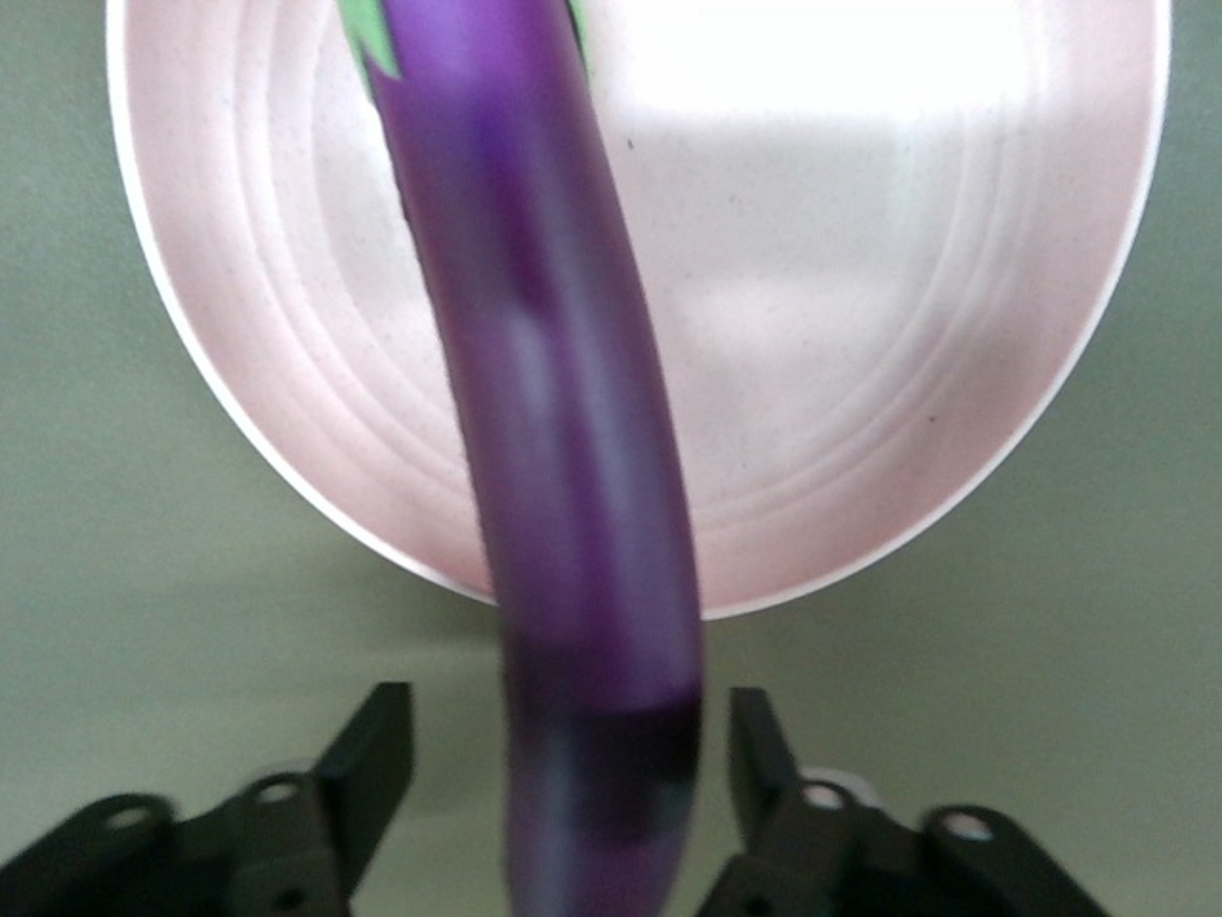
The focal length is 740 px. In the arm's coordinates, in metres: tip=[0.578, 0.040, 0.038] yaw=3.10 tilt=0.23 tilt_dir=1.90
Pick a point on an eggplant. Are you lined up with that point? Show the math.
Eggplant: at (566, 442)
Where the gripper would land: (570, 746)
Gap right in the image ~ 0.002 m
Gap up in the image ~ 0.074 m
Image right, in the arm's axes = (cos(yaw), sin(yaw)) = (cos(3.10), sin(3.10)) = (-0.999, 0.042)
Image up, in the arm's axes = (-sin(yaw), cos(yaw)) = (-0.042, -0.999)
Move = gap right * image right + gap up * image up = 0.002 * (-0.999, 0.042) + 0.074 * (-0.042, -0.999) = (-0.005, -0.074) m
New position = tip + move = (0.578, 0.040) + (-0.005, -0.074) = (0.573, -0.034) m
Distance to move = sqrt((-0.005)**2 + (-0.074)**2) = 0.074 m
Lined up (within 0.02 m)? 0.074 >= 0.02, so no
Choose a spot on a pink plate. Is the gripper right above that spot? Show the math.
Pink plate: at (917, 344)
Where the gripper would land: (570, 746)
Gap right in the image ~ 0.088 m
Gap up in the image ~ 0.082 m
Image right, in the arm's axes = (cos(yaw), sin(yaw)) = (cos(3.10), sin(3.10)) = (-0.999, 0.042)
Image up, in the arm's axes = (-sin(yaw), cos(yaw)) = (-0.042, -0.999)
Move = gap right * image right + gap up * image up = 0.088 * (-0.999, 0.042) + 0.082 * (-0.042, -0.999) = (-0.091, -0.078) m
New position = tip + move = (0.578, 0.040) + (-0.091, -0.078) = (0.487, -0.038) m
Distance to move = sqrt((-0.091)**2 + (-0.078)**2) = 0.120 m
Lined up (within 0.02 m)? 0.120 >= 0.02, so no
